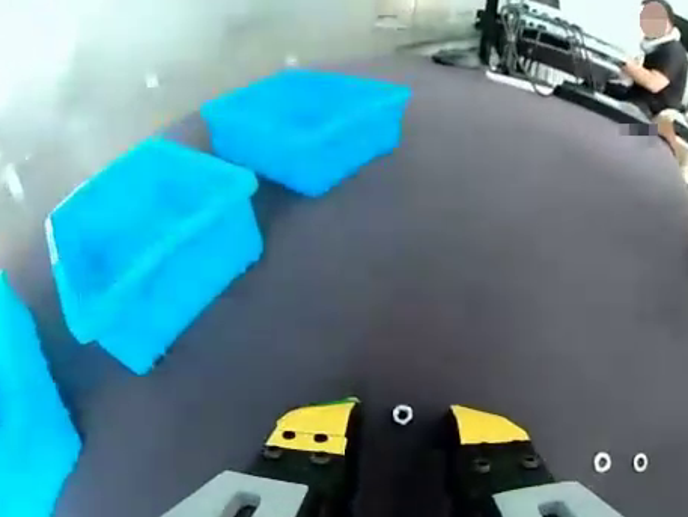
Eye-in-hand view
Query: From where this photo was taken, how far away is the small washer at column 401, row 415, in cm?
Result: Estimated at 12.0 centimeters.
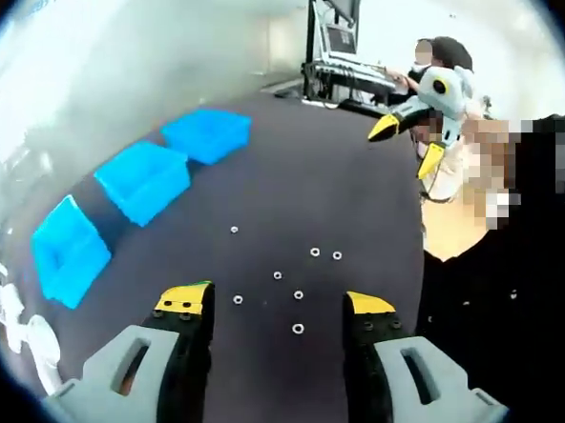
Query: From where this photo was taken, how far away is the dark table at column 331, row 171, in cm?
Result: Estimated at 33.4 centimeters.
